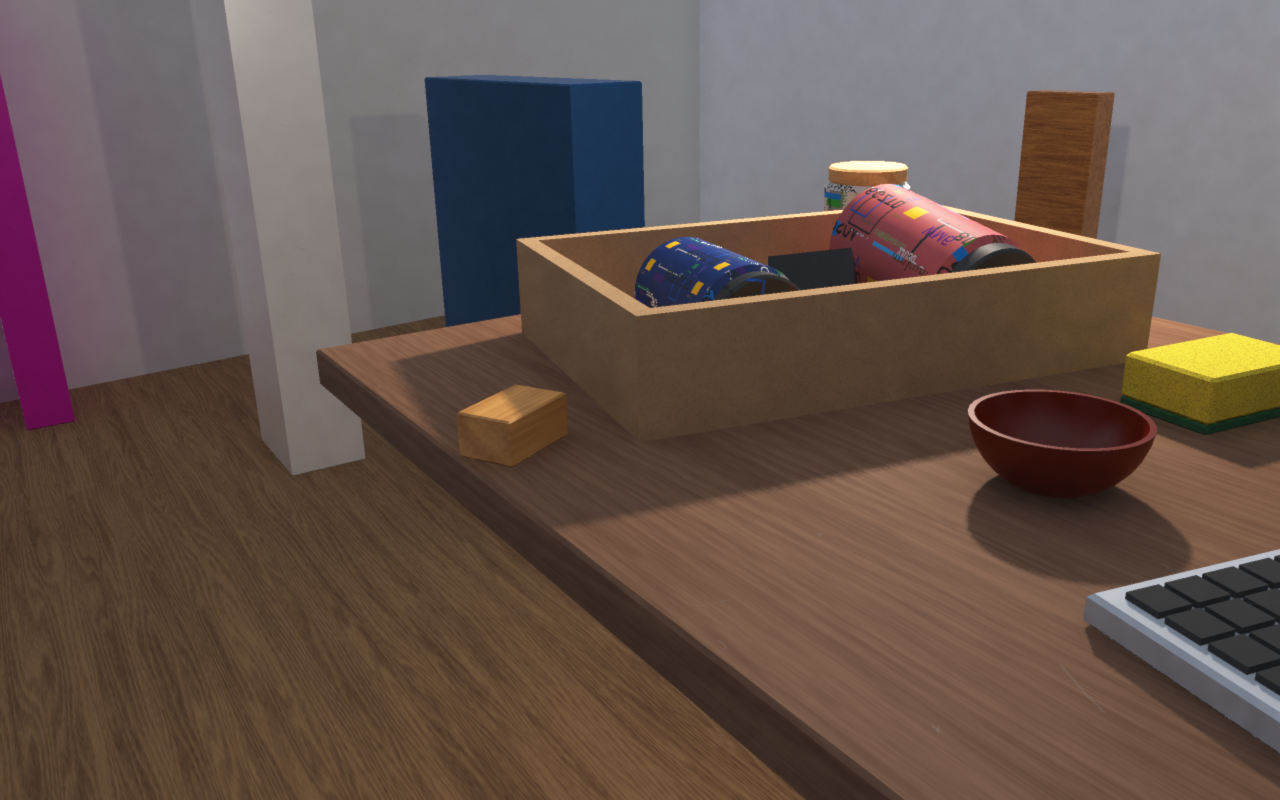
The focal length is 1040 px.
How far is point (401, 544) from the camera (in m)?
2.522
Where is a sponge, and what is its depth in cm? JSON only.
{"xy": [1206, 382], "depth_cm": 58.1}
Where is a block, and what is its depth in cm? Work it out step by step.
Position in the image: (512, 425)
Edge pixels: (460, 451), (565, 400)
Size in pixels = sqrt((565 - 460)^2 + (451 - 400)^2) = 117 px
Real size ≈ 6.7 cm
Distance = focal length * real size / size in pixels = 1040 * 6.7 / 117 = 59.6 cm
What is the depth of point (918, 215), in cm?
74.6
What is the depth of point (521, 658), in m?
2.047
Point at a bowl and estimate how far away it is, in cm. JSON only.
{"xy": [1060, 429], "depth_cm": 55.7}
